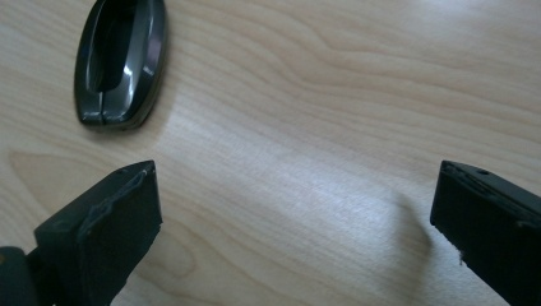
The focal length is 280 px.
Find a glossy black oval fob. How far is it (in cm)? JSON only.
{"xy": [120, 54], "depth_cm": 13.0}
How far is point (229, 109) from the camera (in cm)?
13.0
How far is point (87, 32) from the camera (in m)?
0.131
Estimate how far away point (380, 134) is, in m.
0.120
